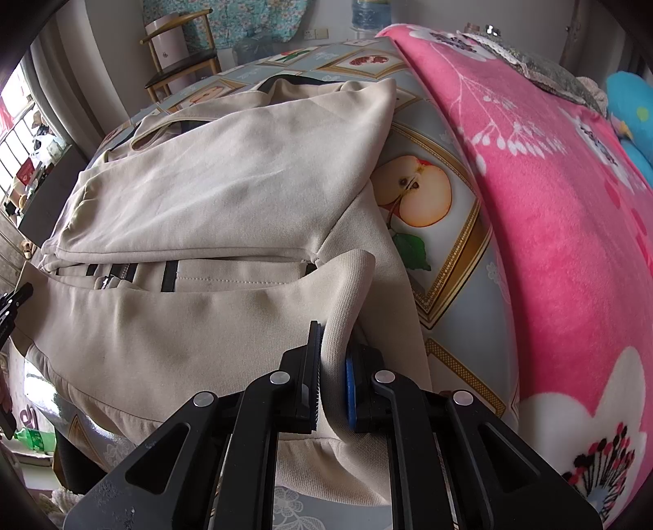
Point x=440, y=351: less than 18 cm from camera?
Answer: yes
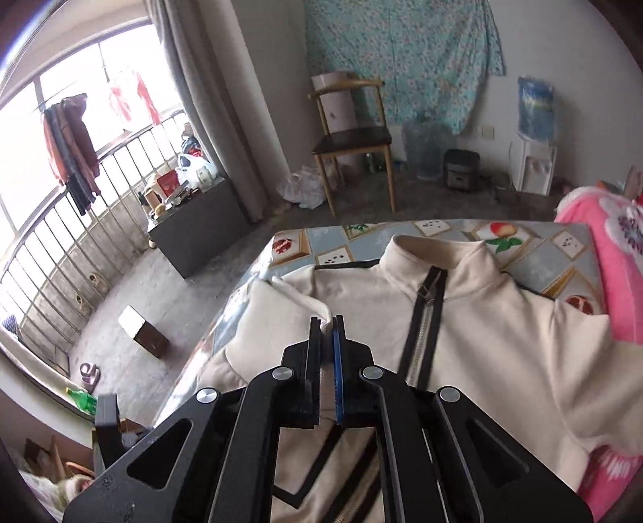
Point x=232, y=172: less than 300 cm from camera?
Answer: yes
